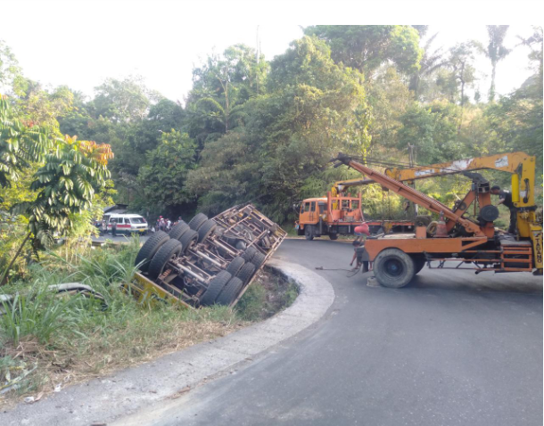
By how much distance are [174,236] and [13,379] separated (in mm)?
5716

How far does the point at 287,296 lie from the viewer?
10391 millimetres

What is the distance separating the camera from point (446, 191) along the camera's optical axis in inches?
1079

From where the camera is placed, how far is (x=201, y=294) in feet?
28.2

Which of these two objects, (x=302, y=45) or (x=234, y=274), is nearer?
(x=234, y=274)

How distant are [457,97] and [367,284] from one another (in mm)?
35191

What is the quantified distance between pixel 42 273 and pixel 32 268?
612 millimetres

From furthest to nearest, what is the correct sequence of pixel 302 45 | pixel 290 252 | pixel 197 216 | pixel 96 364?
pixel 302 45, pixel 290 252, pixel 197 216, pixel 96 364

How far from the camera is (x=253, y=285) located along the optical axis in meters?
10.9

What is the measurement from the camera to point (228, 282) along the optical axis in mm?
8523

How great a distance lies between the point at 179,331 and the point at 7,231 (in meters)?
5.60

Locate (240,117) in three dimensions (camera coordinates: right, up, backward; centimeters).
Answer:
(-277, 837, -3609)

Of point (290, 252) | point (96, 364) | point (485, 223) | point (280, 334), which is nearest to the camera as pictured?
point (96, 364)

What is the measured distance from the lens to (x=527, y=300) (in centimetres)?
847

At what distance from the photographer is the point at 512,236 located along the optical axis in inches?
384

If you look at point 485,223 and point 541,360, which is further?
point 485,223

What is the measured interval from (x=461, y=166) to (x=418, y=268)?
284 centimetres

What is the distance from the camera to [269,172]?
91.9 feet

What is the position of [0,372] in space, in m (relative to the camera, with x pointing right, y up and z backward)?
(-2.89, -1.70, -4.39)

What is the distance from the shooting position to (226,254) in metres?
11.0

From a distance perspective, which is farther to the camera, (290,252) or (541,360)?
(290,252)

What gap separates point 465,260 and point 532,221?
1.66 m

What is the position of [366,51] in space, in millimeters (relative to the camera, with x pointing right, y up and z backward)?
(7606, 13085, -33406)
